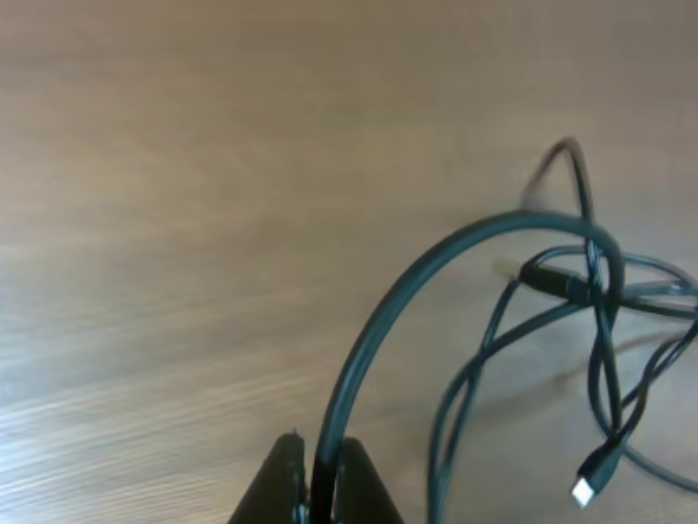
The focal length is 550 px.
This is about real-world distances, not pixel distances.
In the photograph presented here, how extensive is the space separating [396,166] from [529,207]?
71 mm

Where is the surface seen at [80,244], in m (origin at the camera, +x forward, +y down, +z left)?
(0.210, -0.007, 0.106)

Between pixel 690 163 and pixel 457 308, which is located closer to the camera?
pixel 457 308

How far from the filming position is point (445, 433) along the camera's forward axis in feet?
0.771

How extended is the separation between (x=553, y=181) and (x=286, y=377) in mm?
166

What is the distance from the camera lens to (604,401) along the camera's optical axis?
260mm

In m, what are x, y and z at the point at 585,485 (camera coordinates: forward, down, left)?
(0.244, 0.099, -0.104)

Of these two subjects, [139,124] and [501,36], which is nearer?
[139,124]

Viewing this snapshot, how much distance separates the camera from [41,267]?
0.668 ft

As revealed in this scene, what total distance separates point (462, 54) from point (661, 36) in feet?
0.437

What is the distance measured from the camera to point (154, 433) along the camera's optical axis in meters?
0.202

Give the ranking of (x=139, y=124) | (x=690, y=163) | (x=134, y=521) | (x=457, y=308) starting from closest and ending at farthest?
(x=134, y=521) < (x=139, y=124) < (x=457, y=308) < (x=690, y=163)

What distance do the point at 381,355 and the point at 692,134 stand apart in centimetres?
22.6

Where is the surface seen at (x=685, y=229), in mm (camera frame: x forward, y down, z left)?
(298, -17, -178)

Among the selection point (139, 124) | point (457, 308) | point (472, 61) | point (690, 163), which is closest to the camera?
point (139, 124)

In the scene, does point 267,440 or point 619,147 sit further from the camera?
point 619,147

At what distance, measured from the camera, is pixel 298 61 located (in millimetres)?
254

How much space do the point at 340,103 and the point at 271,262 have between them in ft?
0.273

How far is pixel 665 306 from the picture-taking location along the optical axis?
0.283m

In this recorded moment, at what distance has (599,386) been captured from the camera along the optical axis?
10.29 inches

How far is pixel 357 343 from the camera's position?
22.5cm

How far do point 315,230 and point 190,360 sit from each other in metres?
0.075

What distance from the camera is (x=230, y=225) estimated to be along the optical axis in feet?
0.749
